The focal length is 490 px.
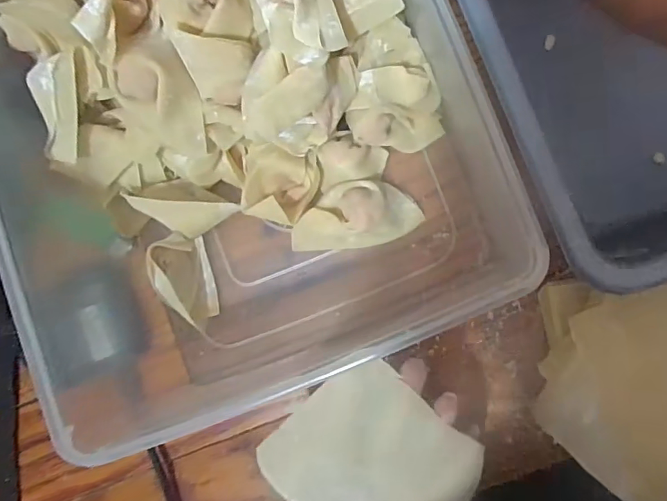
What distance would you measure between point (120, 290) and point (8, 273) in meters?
0.11

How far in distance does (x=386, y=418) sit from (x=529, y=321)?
0.13 m

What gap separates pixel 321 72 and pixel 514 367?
9.84 inches

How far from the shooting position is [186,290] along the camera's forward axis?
0.40m

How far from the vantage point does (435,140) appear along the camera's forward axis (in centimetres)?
37.1

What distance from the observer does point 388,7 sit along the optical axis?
324 mm

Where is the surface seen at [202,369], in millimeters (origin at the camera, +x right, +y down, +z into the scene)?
(-102, 93, 419)

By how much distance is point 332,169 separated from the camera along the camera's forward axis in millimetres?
369

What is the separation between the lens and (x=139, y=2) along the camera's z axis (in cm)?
32.5

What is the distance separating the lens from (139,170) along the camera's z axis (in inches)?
15.27

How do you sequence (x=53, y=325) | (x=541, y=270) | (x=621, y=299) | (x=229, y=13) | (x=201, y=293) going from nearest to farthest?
1. (x=541, y=270)
2. (x=621, y=299)
3. (x=229, y=13)
4. (x=53, y=325)
5. (x=201, y=293)

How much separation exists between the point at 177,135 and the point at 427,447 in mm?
259

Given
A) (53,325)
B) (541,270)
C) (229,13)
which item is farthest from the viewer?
(53,325)

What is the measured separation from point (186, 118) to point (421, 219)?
18.1cm

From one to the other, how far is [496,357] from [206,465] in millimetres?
240

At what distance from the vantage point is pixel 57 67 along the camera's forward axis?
1.119 feet

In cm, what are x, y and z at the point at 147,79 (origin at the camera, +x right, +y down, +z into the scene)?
(-11.4, -10.7, 31.3)

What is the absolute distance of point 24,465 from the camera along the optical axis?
0.45 meters

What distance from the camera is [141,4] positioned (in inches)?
12.85

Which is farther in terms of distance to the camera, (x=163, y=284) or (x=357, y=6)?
(x=163, y=284)

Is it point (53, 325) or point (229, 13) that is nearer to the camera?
point (229, 13)

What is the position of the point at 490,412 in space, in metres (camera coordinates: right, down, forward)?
(0.117, 0.118, 0.363)

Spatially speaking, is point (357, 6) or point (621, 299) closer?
point (621, 299)
